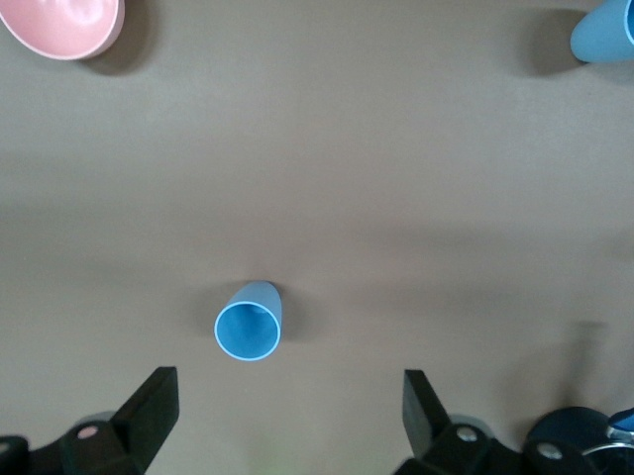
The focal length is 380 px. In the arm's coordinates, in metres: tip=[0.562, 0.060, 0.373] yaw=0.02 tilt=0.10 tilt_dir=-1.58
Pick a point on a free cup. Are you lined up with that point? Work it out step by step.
Free cup: at (249, 325)
Spot straight below the gripper: (309, 223)
Gap right in the picture ≈ -0.085 m
Gap up in the picture ≈ -0.136 m
Picture right, in the arm's axes = (cos(yaw), sin(yaw)) = (cos(0.02), sin(0.02)) = (1.000, 0.020)
Picture up, in the arm's axes = (-sin(yaw), cos(yaw)) = (-0.020, 1.000)
Move = gap right · picture right + gap up · picture up = -0.085 · (1.000, 0.020) + (-0.136) · (-0.020, 1.000) = (-0.082, -0.138) m
Goal = tip + move = (0.562, 0.060) + (-0.082, -0.138) = (0.480, -0.078) m
Length of the move = √((-0.082)² + (-0.138)²) = 0.161 m
Lined up (within 0.02 m)? 0.161 ≥ 0.02, so no
